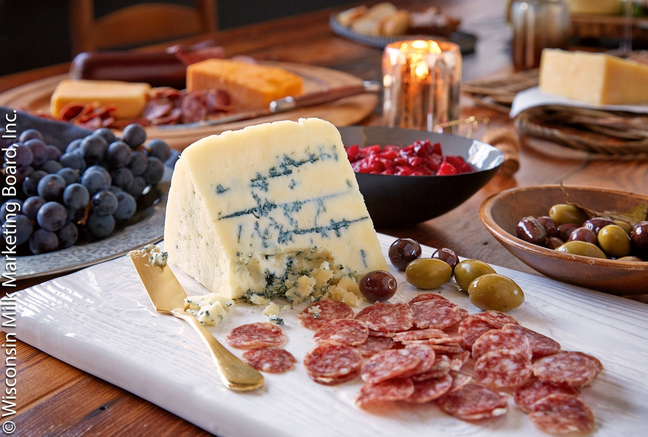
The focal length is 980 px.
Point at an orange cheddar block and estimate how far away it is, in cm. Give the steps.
Position in the image: (243, 81)
Edges: (187, 74), (302, 89)
Size in pixels = √((302 - 187)² + (89 - 74)²) = 116 px
Actual size ≈ 12.1 cm
Depth = focal length · actual size / size in pixels = 980 · 12.1 / 116 = 102.2 cm
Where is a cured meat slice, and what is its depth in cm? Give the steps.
Position in the image: (473, 402)
Edges: (437, 401), (507, 402)
Size in pixels = √((507 - 437)² + (402 - 401)²) = 70 px
Actual size ≈ 3.5 cm
Depth = focal length · actual size / size in pixels = 980 · 3.5 / 70 = 49.0 cm
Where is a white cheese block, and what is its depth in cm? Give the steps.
Position in the image: (269, 214)
Edges: (168, 202), (372, 226)
Size in pixels = √((372 - 168)² + (226 - 202)²) = 205 px
Actual size ≈ 12.3 cm
Depth = focal length · actual size / size in pixels = 980 · 12.3 / 205 = 58.8 cm
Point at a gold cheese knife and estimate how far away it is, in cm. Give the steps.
Position in the image: (175, 306)
Edges: (130, 251), (251, 389)
Size in pixels = √((251 - 130)² + (389 - 251)²) = 184 px
Actual size ≈ 10.4 cm
Depth = focal length · actual size / size in pixels = 980 · 10.4 / 184 = 55.4 cm
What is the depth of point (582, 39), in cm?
138.2
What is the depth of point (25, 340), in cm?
54.4
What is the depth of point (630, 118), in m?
0.915
